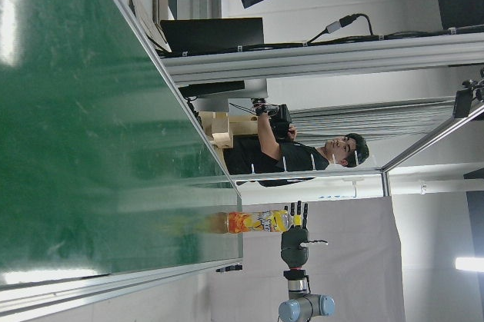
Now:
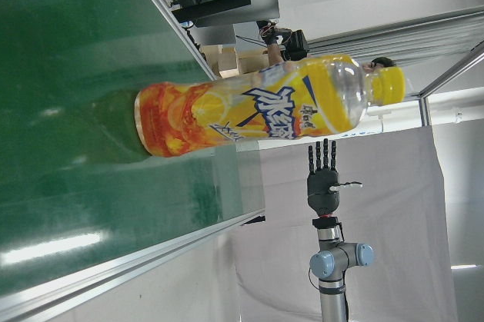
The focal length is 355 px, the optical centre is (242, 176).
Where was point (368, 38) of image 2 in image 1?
[344, 114]
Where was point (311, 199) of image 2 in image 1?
[283, 253]
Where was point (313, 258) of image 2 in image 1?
[282, 305]
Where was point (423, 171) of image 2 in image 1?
[383, 236]
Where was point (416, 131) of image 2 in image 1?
[379, 200]
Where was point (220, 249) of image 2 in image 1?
[199, 294]
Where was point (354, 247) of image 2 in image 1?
[318, 297]
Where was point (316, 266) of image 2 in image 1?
[284, 312]
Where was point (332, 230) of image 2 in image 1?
[301, 281]
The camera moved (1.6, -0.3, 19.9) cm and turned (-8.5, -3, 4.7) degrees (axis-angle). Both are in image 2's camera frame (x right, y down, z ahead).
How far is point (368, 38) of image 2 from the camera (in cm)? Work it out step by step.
In image 1: (344, 114)
Lens distortion: small
Corrected for the turn = (344, 114) rotated by (8.5, 3, -4.7) degrees = (361, 47)
Parallax in y = 47 − 38 = 9 px, too small to triangulate
Depth ≈ 262.9 cm
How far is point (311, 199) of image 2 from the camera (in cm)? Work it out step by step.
In image 1: (283, 253)
Lens distortion: small
Corrected for the turn = (283, 253) rotated by (8.5, 3, -4.7) degrees = (305, 195)
Parallax in x = 305 − 311 = -6 px, too small to triangulate
Depth ≈ 128.0 cm
